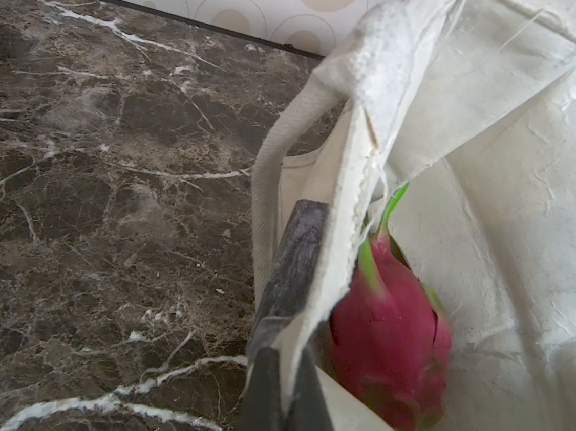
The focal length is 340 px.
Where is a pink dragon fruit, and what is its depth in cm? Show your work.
Position in the image: (390, 329)
Edge pixels: (331, 336), (439, 301)
Size in the image = √((439 - 331)² + (336 - 301)²) = 114 px
Physical size ≈ 8.4 cm
Distance = focal length × physical size / size in the image = 340 × 8.4 / 114 = 25.1 cm
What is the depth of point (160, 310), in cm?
27.1
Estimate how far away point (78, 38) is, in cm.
38.2
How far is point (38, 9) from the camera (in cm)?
38.4
